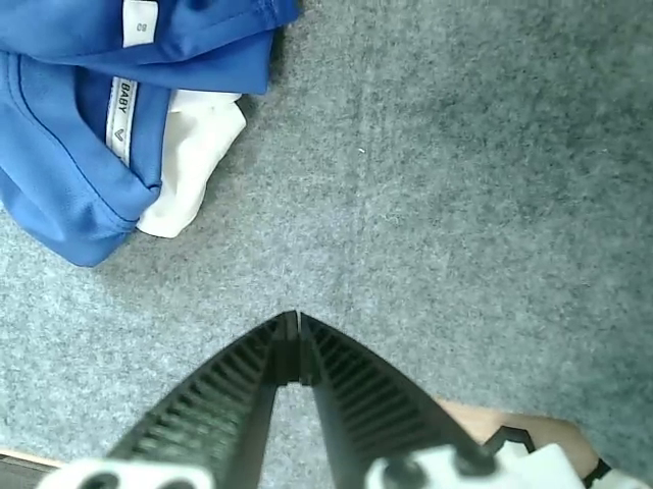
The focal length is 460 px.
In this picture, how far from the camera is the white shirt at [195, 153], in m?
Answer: The white shirt at [195, 153] sits about 0.224 m away.
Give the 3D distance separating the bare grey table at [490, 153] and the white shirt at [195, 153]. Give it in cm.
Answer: Close to 14.3 cm.
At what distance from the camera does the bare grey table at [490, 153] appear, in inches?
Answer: Maybe 8.8 in.
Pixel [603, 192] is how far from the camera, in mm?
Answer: Depth: 218 mm.
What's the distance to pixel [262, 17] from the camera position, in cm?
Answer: Its depth is about 20.8 cm.
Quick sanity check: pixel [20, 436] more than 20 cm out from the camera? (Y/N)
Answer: Y
